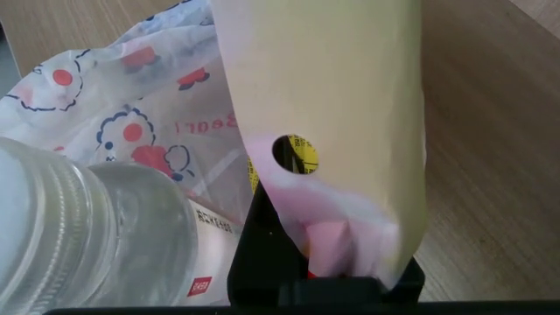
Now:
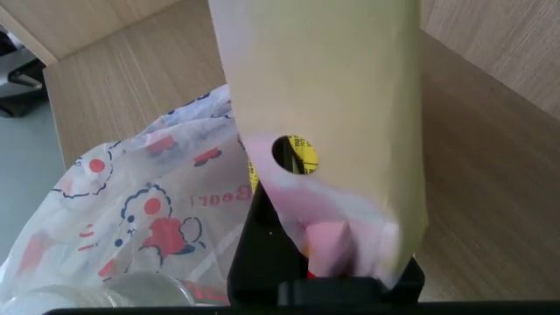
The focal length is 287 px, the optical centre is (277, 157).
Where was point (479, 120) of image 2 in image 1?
[490, 48]
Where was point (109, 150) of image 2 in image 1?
[76, 59]
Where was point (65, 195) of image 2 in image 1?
[24, 106]
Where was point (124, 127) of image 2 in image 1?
[94, 46]
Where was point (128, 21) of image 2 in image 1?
out of view
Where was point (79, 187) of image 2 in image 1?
[42, 100]
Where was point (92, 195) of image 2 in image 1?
[59, 111]
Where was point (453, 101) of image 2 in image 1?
[464, 26]
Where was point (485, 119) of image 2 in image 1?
[496, 47]
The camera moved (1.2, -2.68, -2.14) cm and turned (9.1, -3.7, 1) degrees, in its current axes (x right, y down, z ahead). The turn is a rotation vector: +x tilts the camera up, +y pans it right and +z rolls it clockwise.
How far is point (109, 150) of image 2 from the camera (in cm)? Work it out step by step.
Same point in image 1: (76, 59)
Lens distortion: small
With the camera's turn undone = (76, 59) rotated by (-9.1, 3.7, -1) degrees = (108, 114)
Disparity in y = 114 − 150 = -36 px
Pixels from centre = 114 − 157 = -43 px
Depth = (focal length × move down − pixels from centre × move ahead) ÷ disparity = (287 × (-2.68) − (-43) × (-2.14)) ÷ (-36) = (-769.16 − 92.02) ÷ (-36) = -861.18 ÷ (-36) = 23.9 cm
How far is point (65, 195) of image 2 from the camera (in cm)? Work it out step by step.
Same point in image 1: (24, 106)
Lens distortion: small
With the camera's turn undone = (24, 106) rotated by (-9.1, 3.7, -1) degrees = (58, 157)
Disparity in y = 157 − 195 = -38 px
Pixels from centre = 157 − 157 = 0 px
Depth = (focal length × move down − pixels from centre × move ahead) ÷ disparity = (287 × (-2.68) − 0 × (-2.14)) ÷ (-38) = (-769.16 − 0) ÷ (-38) = -769.16 ÷ (-38) = 20.2 cm
